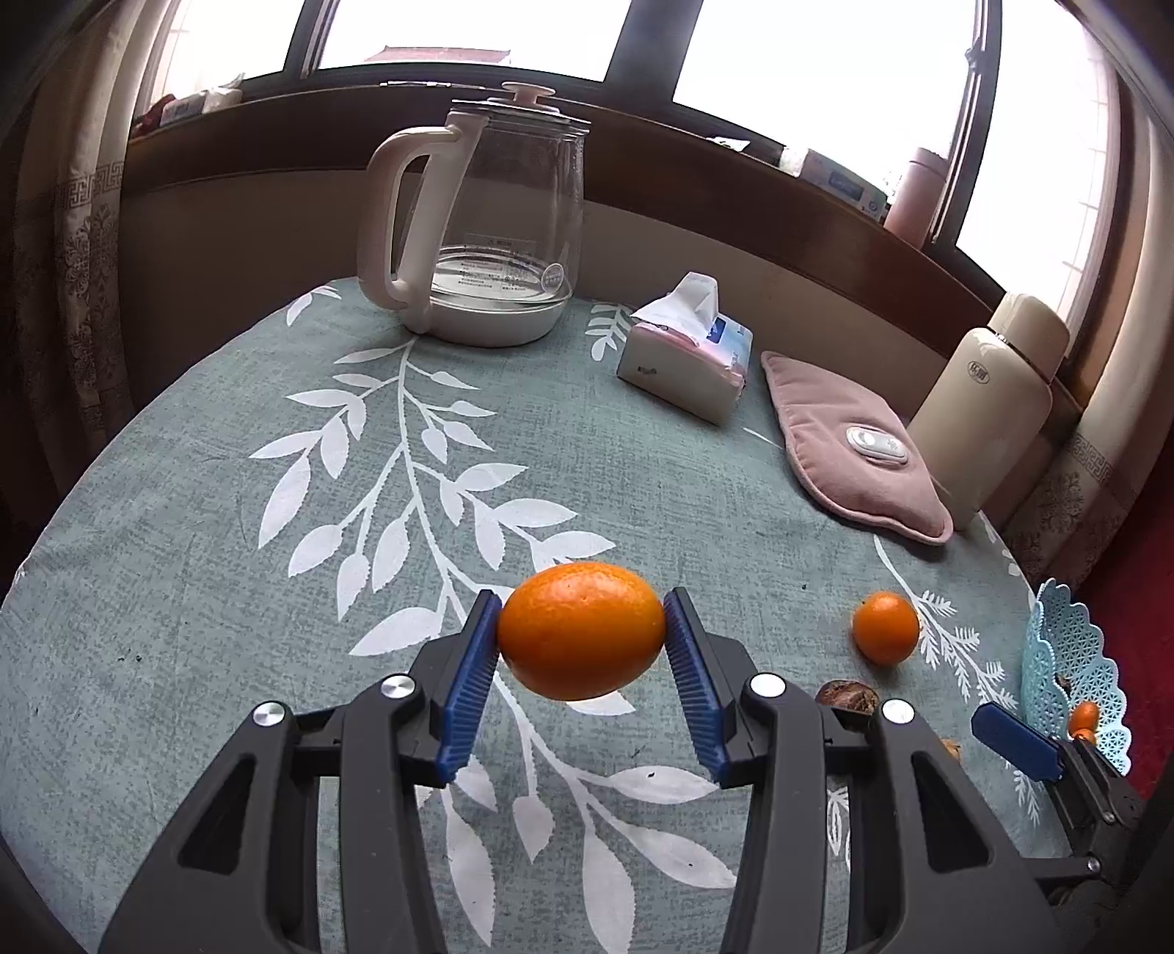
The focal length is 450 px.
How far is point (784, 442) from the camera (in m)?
0.342
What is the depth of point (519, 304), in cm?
32.6
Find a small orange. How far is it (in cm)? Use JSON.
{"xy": [580, 630], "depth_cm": 10.3}
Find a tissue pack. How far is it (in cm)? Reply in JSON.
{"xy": [687, 352], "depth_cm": 31.0}
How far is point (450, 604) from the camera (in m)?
0.167
